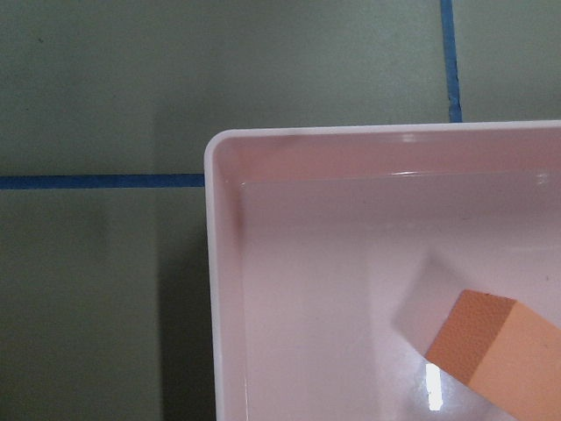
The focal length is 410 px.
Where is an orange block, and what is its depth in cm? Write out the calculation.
Position in the image: (493, 344)
Edges: (485, 396), (537, 315)
Size in the image = sqrt((537 - 485)**2 + (396 - 315)**2) = 96 px
Actual size ~ 6.0 cm
Distance from the camera = focal length * actual size / size in the image = 410 * 6.0 / 96 = 25.6 cm
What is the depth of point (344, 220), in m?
0.31
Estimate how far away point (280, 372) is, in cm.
30.0
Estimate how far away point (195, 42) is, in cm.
32.0
